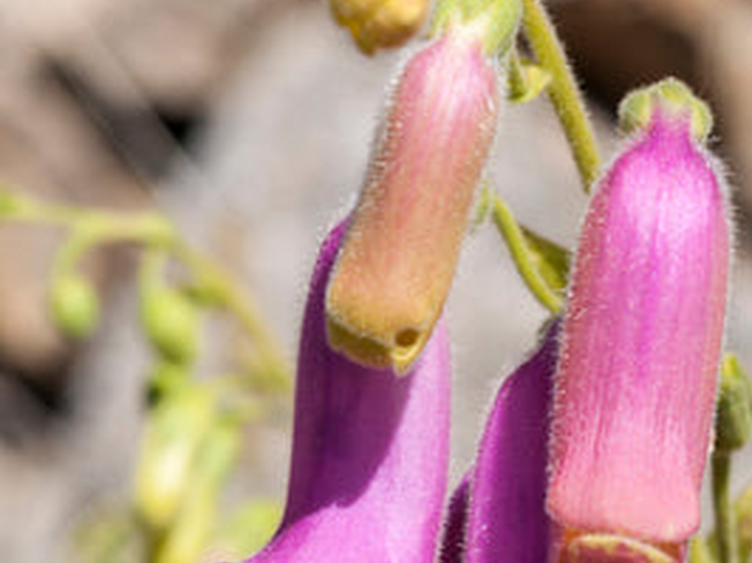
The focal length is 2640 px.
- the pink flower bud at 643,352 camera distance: 7.9 in
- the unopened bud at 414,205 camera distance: 7.8 in
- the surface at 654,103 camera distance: 8.2 in
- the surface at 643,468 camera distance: 7.7 in
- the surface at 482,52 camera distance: 8.1 in
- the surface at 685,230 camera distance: 8.0 in
